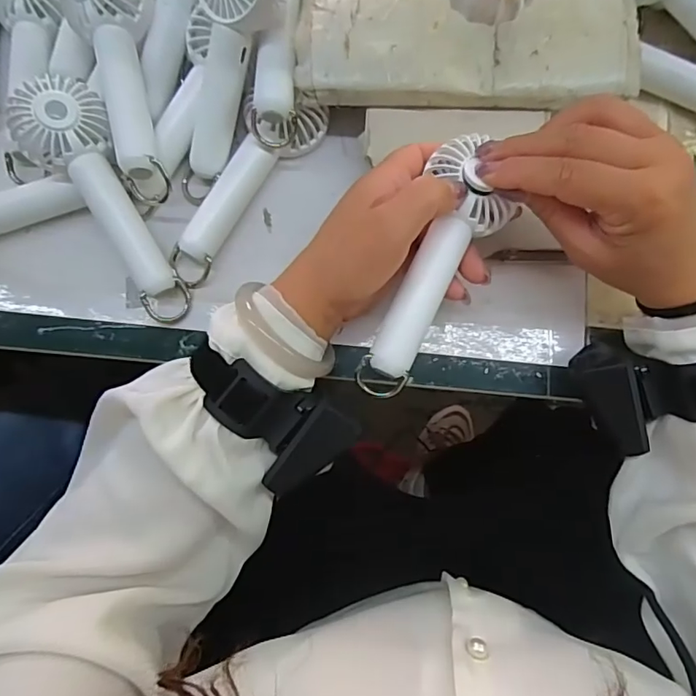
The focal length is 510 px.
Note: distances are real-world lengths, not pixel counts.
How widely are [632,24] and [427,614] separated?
0.367 meters

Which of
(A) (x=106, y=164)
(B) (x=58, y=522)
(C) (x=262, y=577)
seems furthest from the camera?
(C) (x=262, y=577)

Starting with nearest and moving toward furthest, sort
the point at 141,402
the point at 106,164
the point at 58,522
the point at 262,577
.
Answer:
the point at 141,402
the point at 58,522
the point at 106,164
the point at 262,577

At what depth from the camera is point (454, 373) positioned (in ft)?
1.117

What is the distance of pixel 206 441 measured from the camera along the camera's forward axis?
0.280 metres

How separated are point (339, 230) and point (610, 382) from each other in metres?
0.179

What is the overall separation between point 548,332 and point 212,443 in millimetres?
227

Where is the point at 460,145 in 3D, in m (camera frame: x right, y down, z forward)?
(0.064, -0.115, 0.280)

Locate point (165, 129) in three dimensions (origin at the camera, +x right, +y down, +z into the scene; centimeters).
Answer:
(-12.1, -14.7, 33.9)

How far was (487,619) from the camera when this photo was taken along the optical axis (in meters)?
0.266

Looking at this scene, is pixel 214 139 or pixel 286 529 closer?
pixel 214 139

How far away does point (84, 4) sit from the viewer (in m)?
0.319

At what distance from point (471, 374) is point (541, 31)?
0.223 metres

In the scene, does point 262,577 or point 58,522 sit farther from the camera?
point 262,577

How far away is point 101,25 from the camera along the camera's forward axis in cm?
32.0

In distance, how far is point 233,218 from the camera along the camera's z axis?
0.347 metres

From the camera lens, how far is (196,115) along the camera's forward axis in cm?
33.2

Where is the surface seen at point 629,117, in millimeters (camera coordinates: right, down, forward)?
(139, -115, 241)

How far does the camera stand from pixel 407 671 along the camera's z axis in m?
0.236

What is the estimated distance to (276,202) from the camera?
1.182ft

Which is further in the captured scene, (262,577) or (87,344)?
(262,577)

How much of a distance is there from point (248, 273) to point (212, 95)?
11.8cm

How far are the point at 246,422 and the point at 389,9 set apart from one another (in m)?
0.270
